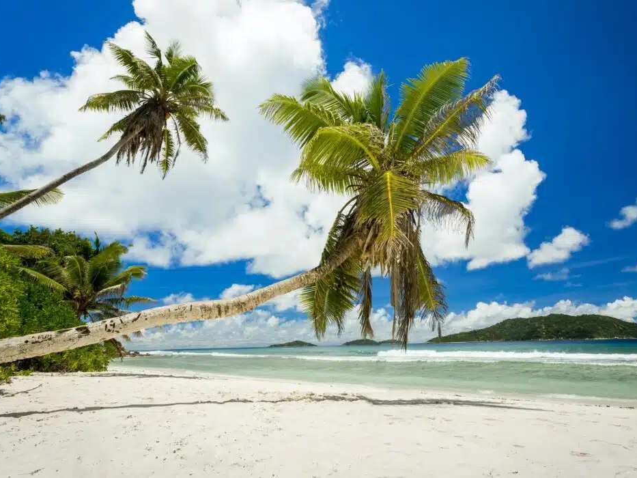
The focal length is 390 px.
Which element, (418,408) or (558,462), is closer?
(558,462)

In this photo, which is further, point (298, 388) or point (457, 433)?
point (298, 388)

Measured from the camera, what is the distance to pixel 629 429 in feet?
16.8

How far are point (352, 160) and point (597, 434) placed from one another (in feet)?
20.3

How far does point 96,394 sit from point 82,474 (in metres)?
5.20

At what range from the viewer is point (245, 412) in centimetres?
605

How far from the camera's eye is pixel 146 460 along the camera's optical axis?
381 cm

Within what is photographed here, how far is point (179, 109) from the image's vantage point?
516 inches

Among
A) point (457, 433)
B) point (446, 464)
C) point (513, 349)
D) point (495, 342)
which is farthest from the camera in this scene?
point (495, 342)

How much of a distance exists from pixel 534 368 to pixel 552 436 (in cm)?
1391

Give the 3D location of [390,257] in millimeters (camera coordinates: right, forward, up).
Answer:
(1292, 6924, -329)

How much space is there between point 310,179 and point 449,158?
125 inches

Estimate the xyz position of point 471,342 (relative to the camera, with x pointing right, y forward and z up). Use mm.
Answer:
(30246, 75504, -20295)

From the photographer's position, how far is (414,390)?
1042 cm

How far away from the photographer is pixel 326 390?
32.3 feet

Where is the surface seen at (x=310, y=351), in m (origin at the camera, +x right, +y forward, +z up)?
(-1.07, 61.10, -17.30)

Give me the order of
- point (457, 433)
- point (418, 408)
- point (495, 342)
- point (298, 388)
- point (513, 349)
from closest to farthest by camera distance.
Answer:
point (457, 433)
point (418, 408)
point (298, 388)
point (513, 349)
point (495, 342)

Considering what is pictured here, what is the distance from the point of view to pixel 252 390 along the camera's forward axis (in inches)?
374

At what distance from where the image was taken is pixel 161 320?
697 cm

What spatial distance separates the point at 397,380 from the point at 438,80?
10041mm

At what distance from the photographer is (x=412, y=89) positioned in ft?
27.5

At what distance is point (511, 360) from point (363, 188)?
17.4 m

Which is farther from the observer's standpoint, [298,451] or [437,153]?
[437,153]
